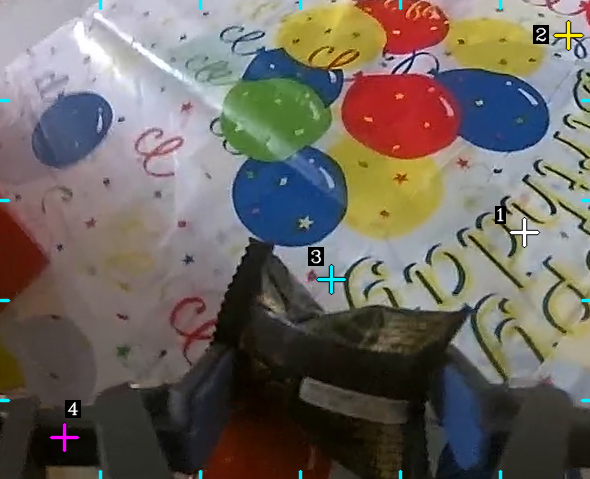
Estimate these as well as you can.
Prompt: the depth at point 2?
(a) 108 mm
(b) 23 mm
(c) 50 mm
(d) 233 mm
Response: d

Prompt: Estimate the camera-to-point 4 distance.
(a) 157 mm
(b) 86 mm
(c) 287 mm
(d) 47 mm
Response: b

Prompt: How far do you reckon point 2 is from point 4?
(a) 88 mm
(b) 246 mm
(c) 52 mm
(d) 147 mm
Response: b

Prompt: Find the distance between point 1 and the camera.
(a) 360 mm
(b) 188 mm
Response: b

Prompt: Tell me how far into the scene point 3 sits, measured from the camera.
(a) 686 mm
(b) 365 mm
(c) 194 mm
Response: c

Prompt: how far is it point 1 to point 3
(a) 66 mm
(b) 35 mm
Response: a

